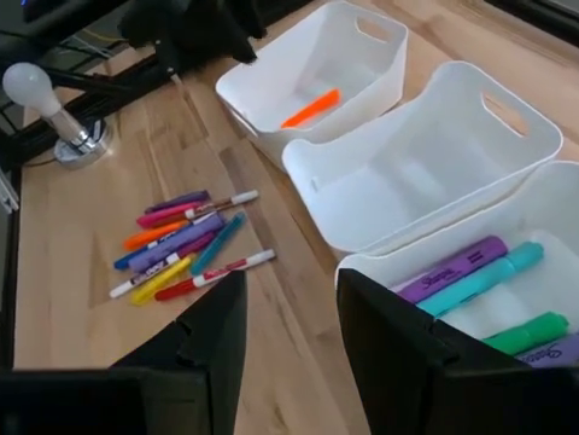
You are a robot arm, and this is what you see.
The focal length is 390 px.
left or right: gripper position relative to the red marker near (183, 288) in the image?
Right.
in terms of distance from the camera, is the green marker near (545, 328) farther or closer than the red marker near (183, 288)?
Closer.
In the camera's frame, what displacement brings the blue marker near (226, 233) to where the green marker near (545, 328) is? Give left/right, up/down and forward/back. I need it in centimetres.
24.1 cm right, 6.1 cm down and 15.7 cm back.
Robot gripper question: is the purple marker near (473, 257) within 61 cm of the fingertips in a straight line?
Yes.
